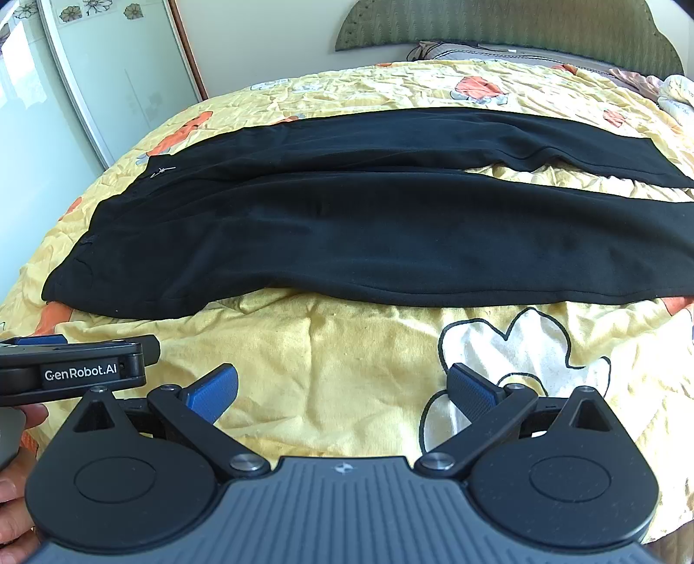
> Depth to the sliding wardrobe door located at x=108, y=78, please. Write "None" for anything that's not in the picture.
759 millimeters
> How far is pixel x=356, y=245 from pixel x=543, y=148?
235 millimeters
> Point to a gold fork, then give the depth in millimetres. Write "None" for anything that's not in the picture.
None
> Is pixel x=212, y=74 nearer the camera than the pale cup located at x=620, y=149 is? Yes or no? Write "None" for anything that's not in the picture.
None
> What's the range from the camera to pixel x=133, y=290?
232 millimeters
